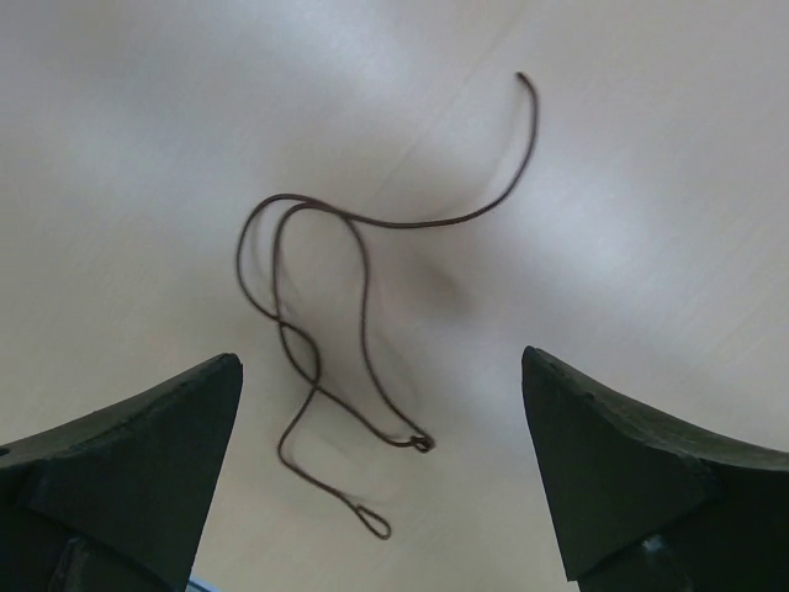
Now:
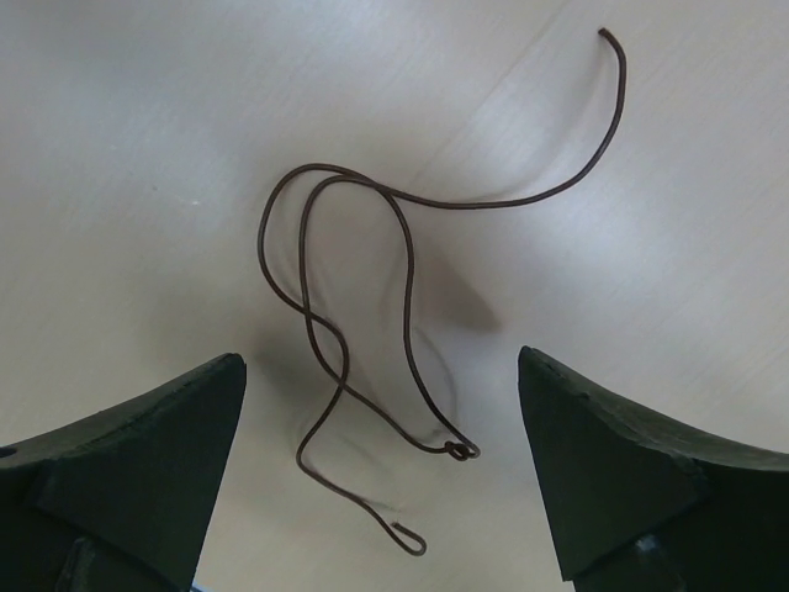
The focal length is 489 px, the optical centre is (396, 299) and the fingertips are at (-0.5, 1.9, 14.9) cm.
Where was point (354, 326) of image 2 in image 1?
[325, 333]
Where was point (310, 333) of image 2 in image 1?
[283, 341]
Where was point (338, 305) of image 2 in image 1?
[309, 314]
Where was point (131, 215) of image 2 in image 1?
[131, 241]
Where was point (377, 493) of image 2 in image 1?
[354, 486]
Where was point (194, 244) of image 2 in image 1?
[183, 264]
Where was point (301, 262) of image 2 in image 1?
[274, 277]
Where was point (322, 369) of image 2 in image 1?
[296, 372]
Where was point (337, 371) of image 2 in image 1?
[310, 374]
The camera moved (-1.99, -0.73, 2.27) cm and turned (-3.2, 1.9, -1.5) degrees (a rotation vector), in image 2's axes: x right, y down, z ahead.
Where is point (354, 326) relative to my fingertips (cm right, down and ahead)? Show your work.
Same point in image 1: (325, 333)
Lens distortion: small
Without the rotation = (325, 333) rotated by (3.2, -1.9, 1.5) degrees = (308, 304)
Disparity in x = 308 - 354 = -46 px
Pixels from centre = 308 - 396 = -88 px
Depth = (focal length · move right - pixels from centre · move ahead) / disparity = (489 · (-1.99) - (-88) · 2.27) / (-46) = (-973.11 - (-199.76)) / (-46) = -773.35 / (-46) = 16.8 cm
Right of the camera = (x - centre x) · depth / focal length = (354 - 396) · 16.8 / 489 = -1.4 cm
Down from the camera = (y - centre y) · depth / focal length = (326 - 299) · 16.8 / 489 = 0.9 cm
From the fingertips = (right, down, depth) - fingertips = (-1.4, 0.9, 16.8) - (-0.5, 1.9, 14.9) = (-0.9, -1.0, 1.9) cm
Between the fingers? no
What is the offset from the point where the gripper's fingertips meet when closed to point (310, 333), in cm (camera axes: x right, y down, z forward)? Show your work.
Same point in image 1: (283, 341)
Lens distortion: small
Without the rotation = (283, 341) rotated by (3.2, -1.9, 1.5) degrees = (265, 311)
Disparity in x = 265 - 310 = -45 px
Pixels from centre = 265 - 396 = -131 px
Depth = (focal length · move right - pixels from centre · move ahead) / disparity = (489 · (-1.99) - (-131) · 2.27) / (-45) = (-973.11 - (-297.37)) / (-45) = -675.74 / (-45) = 15.0 cm
Right of the camera = (x - centre x) · depth / focal length = (310 - 396) · 15.0 / 489 = -2.6 cm
Down from the camera = (y - centre y) · depth / focal length = (333 - 299) · 15.0 / 489 = 1.0 cm
From the fingertips = (right, down, depth) - fingertips = (-2.6, 1.0, 15.0) - (-0.5, 1.9, 14.9) = (-2.1, -0.9, 0.1) cm
Between the fingers? maybe
